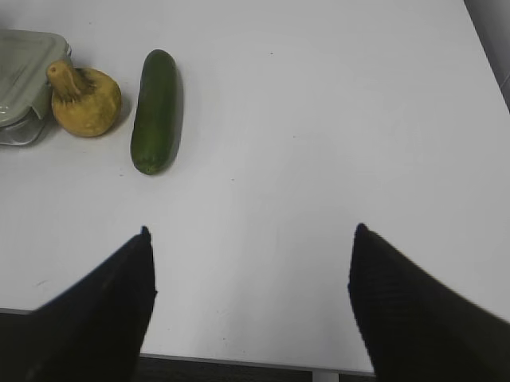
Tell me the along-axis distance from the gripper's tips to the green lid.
Around 34.7 cm.
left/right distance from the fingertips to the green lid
Left 23.5 cm.
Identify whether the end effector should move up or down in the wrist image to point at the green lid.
Up.
